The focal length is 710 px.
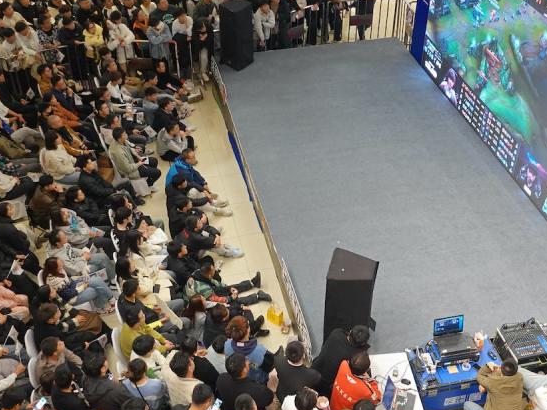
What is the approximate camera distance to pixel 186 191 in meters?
8.32

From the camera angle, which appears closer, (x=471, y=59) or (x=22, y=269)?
(x=22, y=269)

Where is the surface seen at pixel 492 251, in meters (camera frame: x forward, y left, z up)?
(8.13, -2.54, -0.54)

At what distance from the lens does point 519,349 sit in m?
6.48

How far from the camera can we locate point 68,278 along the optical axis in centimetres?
698

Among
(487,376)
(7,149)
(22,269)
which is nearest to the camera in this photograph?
(487,376)

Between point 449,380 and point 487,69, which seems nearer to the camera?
point 449,380

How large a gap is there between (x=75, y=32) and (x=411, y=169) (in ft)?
16.8

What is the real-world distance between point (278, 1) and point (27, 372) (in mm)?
7287

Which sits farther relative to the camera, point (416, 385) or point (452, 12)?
point (452, 12)

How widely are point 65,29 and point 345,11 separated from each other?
4709 millimetres

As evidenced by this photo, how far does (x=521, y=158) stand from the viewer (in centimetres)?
885

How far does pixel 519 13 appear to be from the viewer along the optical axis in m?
8.46

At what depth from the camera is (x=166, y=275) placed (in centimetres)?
742

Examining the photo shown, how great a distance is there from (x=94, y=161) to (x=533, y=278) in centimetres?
530

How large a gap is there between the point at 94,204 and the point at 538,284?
16.6 ft

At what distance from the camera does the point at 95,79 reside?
10.8m

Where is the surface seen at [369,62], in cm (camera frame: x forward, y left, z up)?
(1155, -157, 232)

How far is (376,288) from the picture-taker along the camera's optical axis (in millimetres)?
7727

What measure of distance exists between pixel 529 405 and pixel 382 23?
343 inches

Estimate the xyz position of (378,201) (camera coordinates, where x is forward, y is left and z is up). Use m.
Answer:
(8.84, -1.32, 0.04)

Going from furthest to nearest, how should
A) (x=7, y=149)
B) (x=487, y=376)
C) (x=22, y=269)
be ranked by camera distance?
(x=7, y=149)
(x=22, y=269)
(x=487, y=376)

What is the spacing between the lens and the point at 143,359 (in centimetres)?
574
